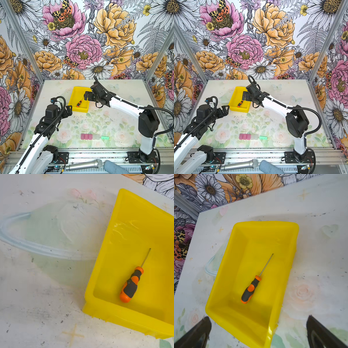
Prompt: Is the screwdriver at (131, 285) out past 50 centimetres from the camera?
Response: no

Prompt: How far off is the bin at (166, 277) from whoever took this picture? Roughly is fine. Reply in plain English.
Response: 35 centimetres.

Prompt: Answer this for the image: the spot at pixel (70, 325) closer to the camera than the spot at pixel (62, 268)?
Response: yes

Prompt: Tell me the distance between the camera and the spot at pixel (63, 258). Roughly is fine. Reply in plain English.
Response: 33 centimetres from the camera.

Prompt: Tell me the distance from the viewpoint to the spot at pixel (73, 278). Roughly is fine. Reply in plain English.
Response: The depth is 31 centimetres.

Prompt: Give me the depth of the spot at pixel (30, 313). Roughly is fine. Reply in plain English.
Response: Around 27 centimetres.

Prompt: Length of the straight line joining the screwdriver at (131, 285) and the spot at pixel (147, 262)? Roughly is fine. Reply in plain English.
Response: The distance is about 10 centimetres.

